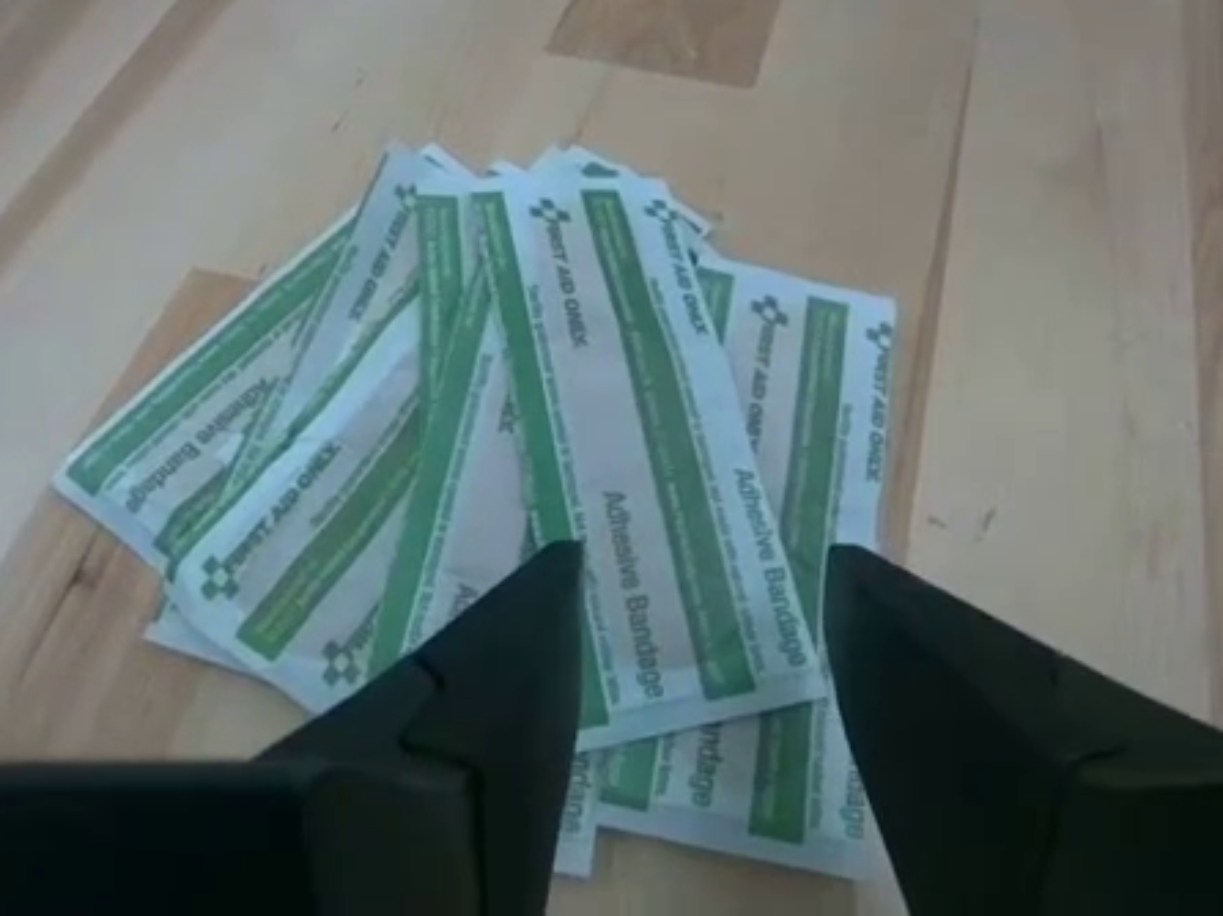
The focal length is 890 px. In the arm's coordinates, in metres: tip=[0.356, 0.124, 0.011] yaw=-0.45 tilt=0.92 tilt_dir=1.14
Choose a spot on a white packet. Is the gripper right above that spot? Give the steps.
White packet: pixel (640, 481)
Spot straight below the gripper: (698, 632)
Gap right in the image ≈ -0.008 m
Gap up in the image ≈ 0.023 m
Image right, in the arm's axes = (cos(yaw), sin(yaw)) = (cos(-0.45), sin(-0.45)) = (0.900, -0.435)
Image up, in the arm's axes = (-sin(yaw), cos(yaw)) = (0.435, 0.900)
Move = gap right × image right + gap up × image up = -0.008 × (0.900, -0.435) + 0.023 × (0.435, 0.900) = (0.003, 0.024) m
Target = tip + move = (0.356, 0.124) + (0.003, 0.024) = (0.359, 0.148) m
Length of the move = √(0.003² + 0.024²) = 0.024 m
Lined up (within 0.02 m)? 0.024 ≥ 0.02, so no
